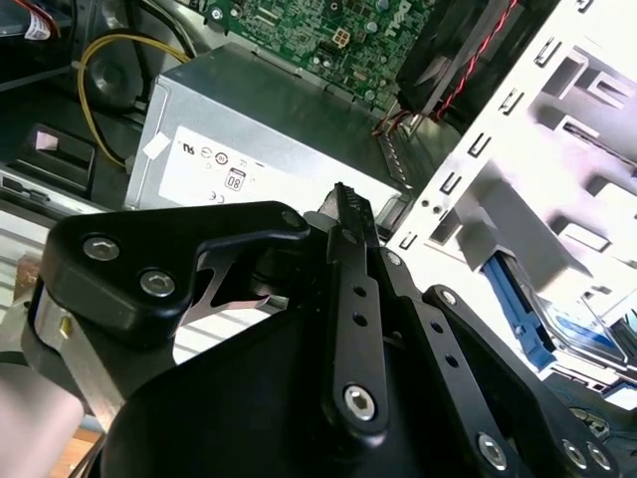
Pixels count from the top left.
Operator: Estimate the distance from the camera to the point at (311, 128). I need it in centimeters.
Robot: Judging by eye, the point at (311, 128) is 22.3 centimeters from the camera.
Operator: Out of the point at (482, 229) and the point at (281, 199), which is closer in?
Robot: In the depth comparison of the point at (482, 229) and the point at (281, 199), the closer one is the point at (281, 199).
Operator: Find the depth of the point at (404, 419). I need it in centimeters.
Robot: The scene depth at the point at (404, 419) is 7.5 centimeters.
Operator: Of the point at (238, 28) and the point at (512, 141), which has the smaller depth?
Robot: Measured from the camera, the closer of the point at (238, 28) and the point at (512, 141) is the point at (238, 28).
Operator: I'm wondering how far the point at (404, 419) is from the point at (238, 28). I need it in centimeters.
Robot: distance from the point at (238, 28) to the point at (404, 419) is roughly 30.3 centimeters
